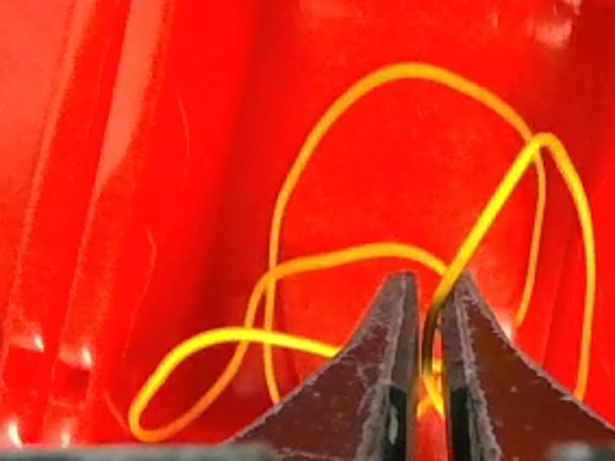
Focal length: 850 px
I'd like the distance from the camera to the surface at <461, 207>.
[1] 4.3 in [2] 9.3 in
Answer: [2] 9.3 in
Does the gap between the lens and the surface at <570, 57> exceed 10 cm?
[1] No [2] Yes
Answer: [2] Yes
